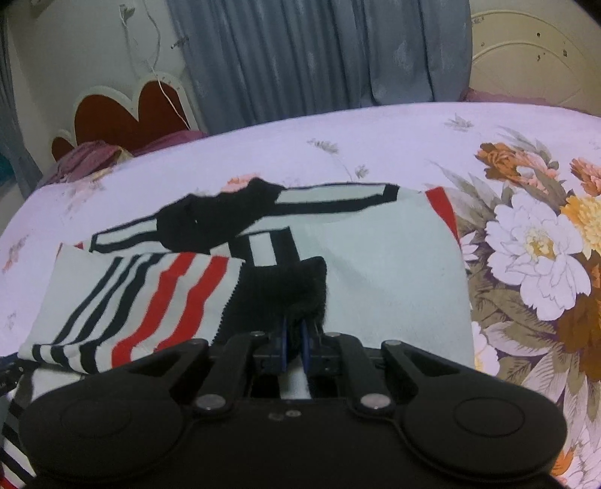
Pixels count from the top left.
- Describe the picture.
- A black gripper reaches toward a partly folded white garment with black and red stripes on a bed with a floral sheet, with grey-blue curtains behind.
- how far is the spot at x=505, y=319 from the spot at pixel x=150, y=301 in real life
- ~11 inches
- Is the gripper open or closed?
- Closed, or nearly so
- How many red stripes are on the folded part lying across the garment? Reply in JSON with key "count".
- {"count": 2}
